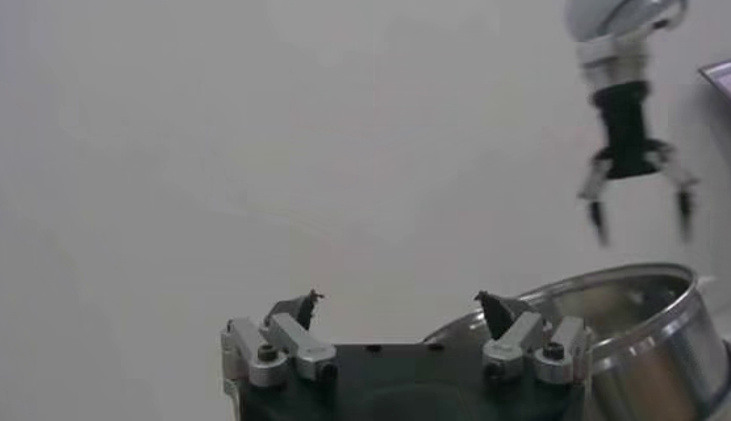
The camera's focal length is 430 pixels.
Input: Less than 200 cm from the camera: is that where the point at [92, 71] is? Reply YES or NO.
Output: YES
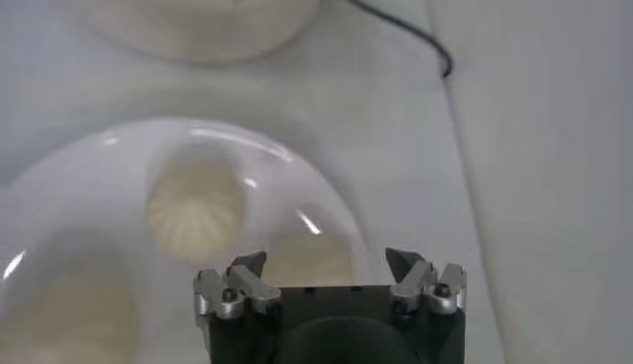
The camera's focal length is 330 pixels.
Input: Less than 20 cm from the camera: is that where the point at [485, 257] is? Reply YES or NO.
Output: NO
